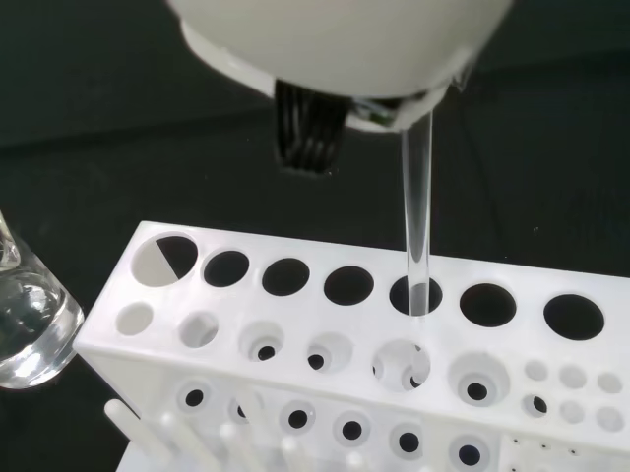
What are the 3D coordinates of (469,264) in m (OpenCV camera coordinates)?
(0.063, 0.011, 0.253)

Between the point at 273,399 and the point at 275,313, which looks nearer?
the point at 275,313

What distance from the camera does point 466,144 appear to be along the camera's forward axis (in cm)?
42.4

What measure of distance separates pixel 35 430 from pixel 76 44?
386 millimetres

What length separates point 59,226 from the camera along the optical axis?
43.1cm

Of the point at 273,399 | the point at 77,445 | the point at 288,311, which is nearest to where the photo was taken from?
the point at 288,311

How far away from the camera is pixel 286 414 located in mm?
312

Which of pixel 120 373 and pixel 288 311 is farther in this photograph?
pixel 120 373

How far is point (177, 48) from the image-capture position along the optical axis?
549 millimetres

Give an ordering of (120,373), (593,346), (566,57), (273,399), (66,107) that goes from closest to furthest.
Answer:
(593,346), (120,373), (273,399), (566,57), (66,107)

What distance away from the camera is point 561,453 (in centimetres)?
25.3

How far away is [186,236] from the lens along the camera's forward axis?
0.940 feet

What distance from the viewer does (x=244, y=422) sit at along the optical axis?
0.308 meters

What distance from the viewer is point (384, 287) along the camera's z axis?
0.252 meters

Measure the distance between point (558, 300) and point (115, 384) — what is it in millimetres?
199

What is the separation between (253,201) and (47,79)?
26.4 cm

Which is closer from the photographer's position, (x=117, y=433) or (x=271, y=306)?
(x=271, y=306)

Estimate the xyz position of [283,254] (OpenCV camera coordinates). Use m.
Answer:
(-0.015, 0.008, 0.271)

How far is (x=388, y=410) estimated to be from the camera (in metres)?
0.226

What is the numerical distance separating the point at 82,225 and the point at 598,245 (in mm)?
340

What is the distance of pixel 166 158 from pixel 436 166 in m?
0.202

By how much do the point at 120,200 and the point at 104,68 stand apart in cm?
17.2

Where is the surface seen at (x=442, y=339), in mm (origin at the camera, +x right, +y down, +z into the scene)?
(48, 40, 233)
